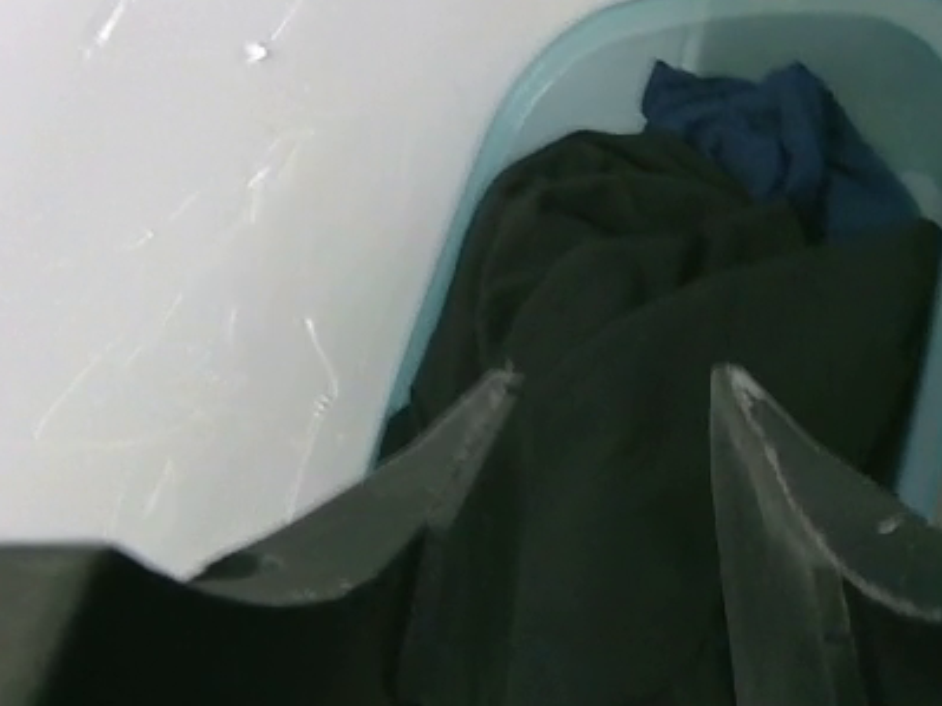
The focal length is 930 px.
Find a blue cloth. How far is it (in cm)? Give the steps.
Position in the image: (789, 142)
Opposite edges: (751, 193), (822, 84)
Apparent span = √((822 - 751)² + (193 - 84)²) = 130 px
Actual span ≈ 5.4 cm
Depth = focal length × actual span / apparent span = 930 × 5.4 / 130 = 38.6 cm
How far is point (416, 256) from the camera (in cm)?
43.5
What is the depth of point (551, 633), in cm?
29.6
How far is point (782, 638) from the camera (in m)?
0.075
